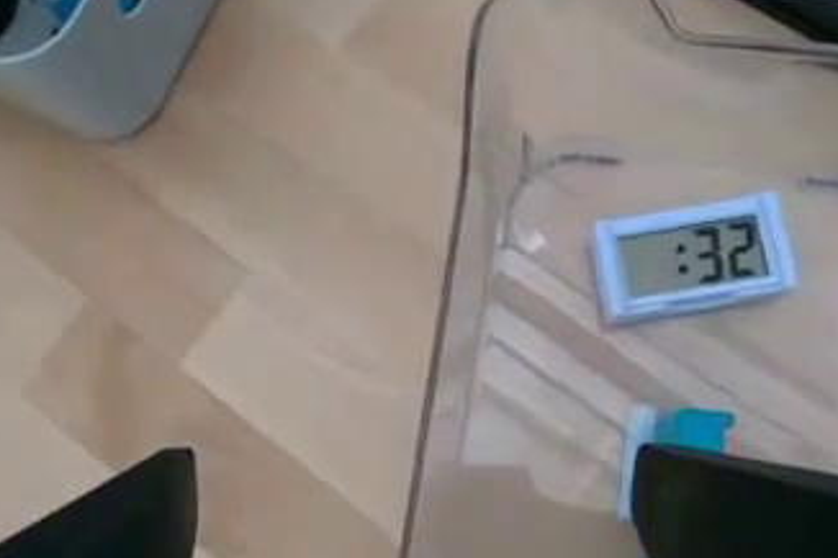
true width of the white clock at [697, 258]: 3.6 centimetres
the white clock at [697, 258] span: 6.7 centimetres
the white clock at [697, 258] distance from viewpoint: 28.9 centimetres
